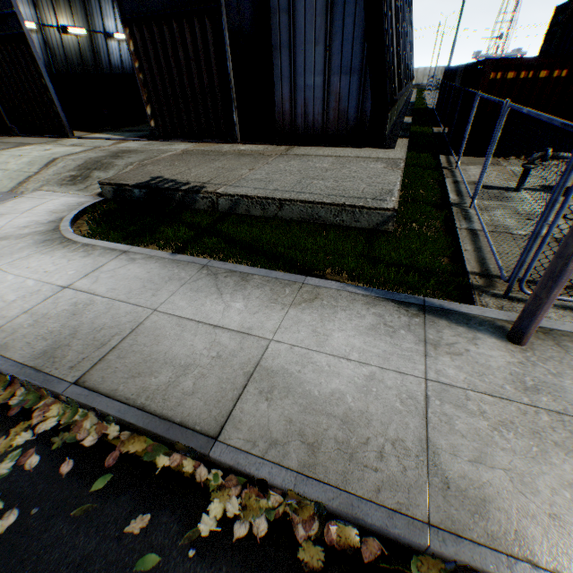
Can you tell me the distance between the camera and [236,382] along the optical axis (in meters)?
3.19

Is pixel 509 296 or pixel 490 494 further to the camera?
pixel 509 296

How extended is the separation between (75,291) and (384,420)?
16.4 feet

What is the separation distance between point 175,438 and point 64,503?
102 centimetres

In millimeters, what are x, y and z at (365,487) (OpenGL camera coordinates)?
(645, -1637, -2334)

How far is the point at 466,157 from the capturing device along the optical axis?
11.2 metres

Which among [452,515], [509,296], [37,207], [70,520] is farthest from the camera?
[37,207]

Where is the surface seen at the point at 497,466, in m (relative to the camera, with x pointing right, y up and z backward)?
(1.78, -1.53, -2.42)

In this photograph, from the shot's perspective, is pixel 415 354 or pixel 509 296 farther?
pixel 509 296

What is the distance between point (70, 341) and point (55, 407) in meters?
0.91

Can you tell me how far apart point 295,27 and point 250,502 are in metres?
12.9

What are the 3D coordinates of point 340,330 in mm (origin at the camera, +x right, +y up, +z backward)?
(715, -585, -3781)

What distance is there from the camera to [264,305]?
4.25 m

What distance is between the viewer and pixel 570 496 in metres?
2.24

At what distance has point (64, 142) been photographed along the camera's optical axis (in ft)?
47.3

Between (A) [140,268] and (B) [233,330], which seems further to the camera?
(A) [140,268]

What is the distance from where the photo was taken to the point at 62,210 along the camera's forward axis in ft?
25.8

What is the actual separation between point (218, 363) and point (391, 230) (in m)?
4.62

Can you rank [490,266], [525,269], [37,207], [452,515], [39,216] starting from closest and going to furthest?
[452,515] < [525,269] < [490,266] < [39,216] < [37,207]

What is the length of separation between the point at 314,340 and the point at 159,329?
2.12 meters

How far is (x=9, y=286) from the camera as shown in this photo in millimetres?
4922

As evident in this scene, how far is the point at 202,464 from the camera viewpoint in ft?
8.70

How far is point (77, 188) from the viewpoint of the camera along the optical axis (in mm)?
9297
